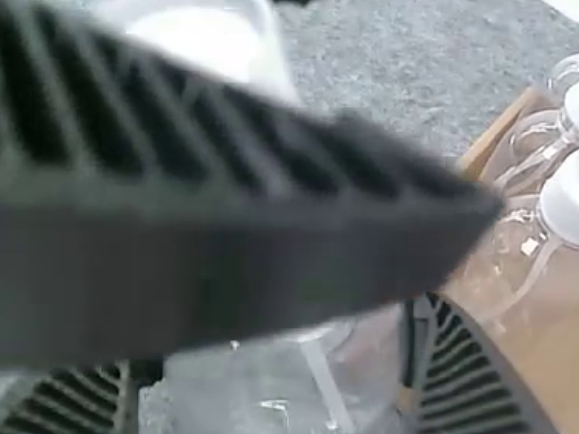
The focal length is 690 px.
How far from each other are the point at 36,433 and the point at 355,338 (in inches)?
2.05

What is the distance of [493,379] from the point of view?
0.101 metres

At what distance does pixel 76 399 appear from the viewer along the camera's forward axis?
0.097 metres

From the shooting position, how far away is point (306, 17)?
1.423ft

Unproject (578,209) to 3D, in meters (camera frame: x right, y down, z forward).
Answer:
(0.075, -0.002, 0.181)

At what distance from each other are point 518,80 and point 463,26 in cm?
5.7

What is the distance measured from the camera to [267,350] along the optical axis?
119mm

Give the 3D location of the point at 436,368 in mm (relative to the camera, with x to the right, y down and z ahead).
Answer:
(22, 23, 106)

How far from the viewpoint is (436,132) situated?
40.1 cm

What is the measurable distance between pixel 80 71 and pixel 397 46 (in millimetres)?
400

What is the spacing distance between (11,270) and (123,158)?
0.042 ft

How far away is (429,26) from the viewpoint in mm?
462

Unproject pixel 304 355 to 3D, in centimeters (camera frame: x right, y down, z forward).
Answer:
(0.3, 2.3, 11.9)

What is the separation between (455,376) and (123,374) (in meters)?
0.049

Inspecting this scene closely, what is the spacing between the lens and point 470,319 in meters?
0.118

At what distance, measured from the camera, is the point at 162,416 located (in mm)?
240

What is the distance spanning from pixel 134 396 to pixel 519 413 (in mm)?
54

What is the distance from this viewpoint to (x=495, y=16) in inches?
19.31
